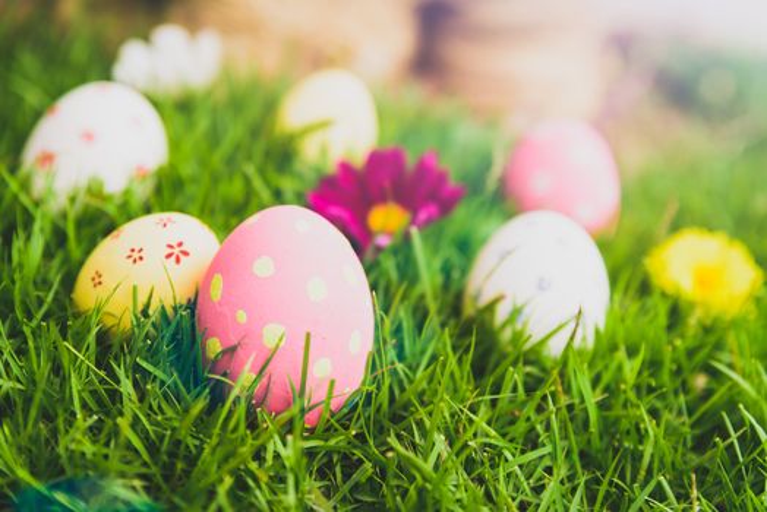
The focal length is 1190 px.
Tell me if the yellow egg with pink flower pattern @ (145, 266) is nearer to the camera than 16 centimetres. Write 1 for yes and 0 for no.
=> 0
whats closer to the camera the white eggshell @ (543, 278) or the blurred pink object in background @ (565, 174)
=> The white eggshell.
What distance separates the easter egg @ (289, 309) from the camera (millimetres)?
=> Approximately 329 millimetres.
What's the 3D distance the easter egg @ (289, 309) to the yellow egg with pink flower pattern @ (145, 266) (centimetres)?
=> Approximately 4.8 centimetres.
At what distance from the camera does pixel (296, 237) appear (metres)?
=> Approximately 0.335 metres.
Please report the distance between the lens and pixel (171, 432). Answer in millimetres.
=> Approximately 324 millimetres.
